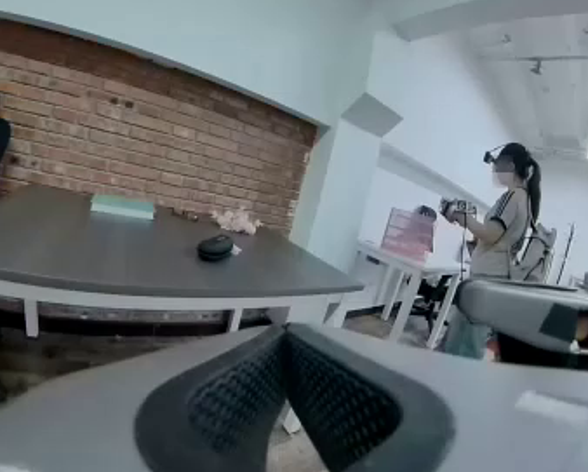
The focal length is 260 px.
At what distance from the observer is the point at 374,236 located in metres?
2.247

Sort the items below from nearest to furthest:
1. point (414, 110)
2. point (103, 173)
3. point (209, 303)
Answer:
point (209, 303) → point (103, 173) → point (414, 110)

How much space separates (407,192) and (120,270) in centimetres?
243.2

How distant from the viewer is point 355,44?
1308 mm

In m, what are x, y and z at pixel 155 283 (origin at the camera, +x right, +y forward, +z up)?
(-0.296, 0.529, -0.107)

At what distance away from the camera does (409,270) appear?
5.059ft

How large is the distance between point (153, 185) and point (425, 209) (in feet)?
8.225

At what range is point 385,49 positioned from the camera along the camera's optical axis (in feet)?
4.181

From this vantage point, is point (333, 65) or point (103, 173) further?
point (333, 65)

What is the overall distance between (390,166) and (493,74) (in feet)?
8.090

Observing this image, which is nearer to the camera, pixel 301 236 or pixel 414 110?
pixel 301 236

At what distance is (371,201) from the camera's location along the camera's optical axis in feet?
6.894

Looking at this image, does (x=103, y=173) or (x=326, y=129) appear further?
(x=326, y=129)

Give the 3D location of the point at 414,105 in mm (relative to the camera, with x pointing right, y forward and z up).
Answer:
(1016, 1892, 1055)

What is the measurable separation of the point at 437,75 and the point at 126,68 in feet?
8.271

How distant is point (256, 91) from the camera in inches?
45.41

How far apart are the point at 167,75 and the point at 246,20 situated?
1.542 ft

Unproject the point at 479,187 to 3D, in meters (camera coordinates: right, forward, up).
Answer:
(2.534, 3.122, 0.596)

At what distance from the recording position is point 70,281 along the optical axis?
41.0cm

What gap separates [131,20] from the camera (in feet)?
2.417

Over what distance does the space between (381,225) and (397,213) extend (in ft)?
1.263

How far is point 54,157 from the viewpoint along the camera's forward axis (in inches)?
33.58

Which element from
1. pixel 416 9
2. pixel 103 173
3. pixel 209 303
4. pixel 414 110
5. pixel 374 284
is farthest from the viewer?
pixel 374 284
